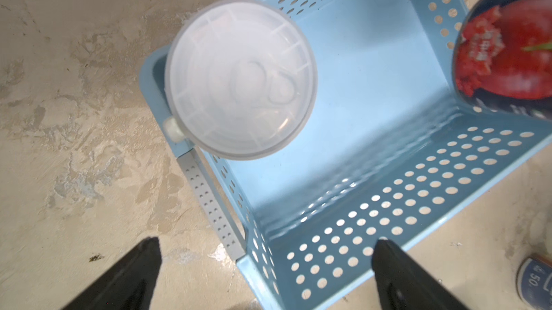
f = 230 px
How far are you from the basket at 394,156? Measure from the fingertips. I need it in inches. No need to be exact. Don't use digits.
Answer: nine inches
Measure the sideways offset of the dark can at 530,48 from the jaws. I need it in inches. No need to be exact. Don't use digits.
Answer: right: six inches
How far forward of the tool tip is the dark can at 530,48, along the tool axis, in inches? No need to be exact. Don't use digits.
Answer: three inches
